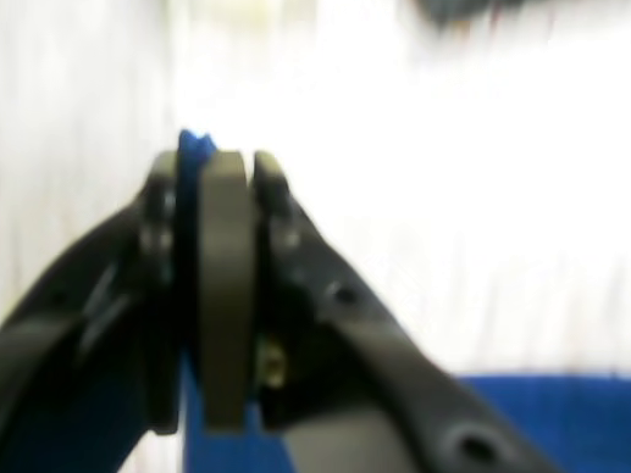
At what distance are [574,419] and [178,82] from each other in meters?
0.29

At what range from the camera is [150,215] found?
10.1cm

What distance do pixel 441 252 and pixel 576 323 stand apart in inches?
2.99

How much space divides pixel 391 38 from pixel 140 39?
15.8cm

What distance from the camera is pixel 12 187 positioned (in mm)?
377

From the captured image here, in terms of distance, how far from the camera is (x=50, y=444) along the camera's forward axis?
70 millimetres

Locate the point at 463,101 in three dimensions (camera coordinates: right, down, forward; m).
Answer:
(0.083, -0.079, 0.407)

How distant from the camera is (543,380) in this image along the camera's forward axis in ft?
1.18

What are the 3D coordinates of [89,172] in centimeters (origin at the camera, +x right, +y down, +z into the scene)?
(-13.6, -3.9, 38.2)

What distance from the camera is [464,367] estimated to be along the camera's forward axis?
358mm

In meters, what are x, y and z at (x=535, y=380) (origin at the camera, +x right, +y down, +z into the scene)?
(0.108, 0.073, 0.359)

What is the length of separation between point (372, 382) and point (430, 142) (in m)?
0.34

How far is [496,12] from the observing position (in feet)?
1.40

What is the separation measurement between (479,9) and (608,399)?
237 millimetres

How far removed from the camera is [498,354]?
362 mm

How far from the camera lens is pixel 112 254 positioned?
9.2cm

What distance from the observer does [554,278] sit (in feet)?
1.23
